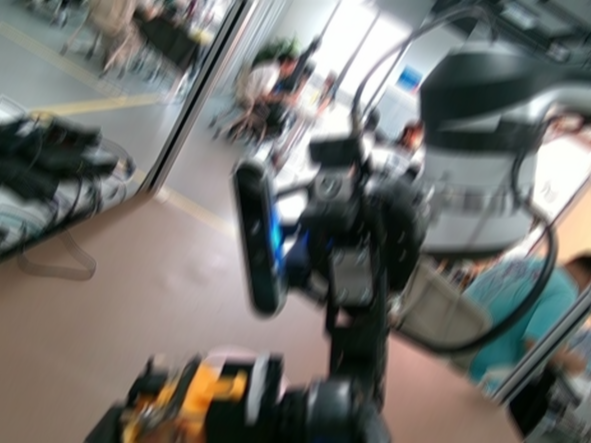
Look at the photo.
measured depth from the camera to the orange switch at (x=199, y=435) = 5 inches
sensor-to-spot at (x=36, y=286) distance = 31 inches
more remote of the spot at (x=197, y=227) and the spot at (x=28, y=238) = the spot at (x=197, y=227)
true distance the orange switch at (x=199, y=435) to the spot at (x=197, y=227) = 50 inches
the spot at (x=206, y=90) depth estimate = 52 inches
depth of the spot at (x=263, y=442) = 5 inches
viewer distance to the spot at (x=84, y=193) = 46 inches
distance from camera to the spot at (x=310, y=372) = 41 inches
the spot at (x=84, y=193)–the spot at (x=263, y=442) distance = 46 inches
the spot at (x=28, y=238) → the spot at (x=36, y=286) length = 6 inches
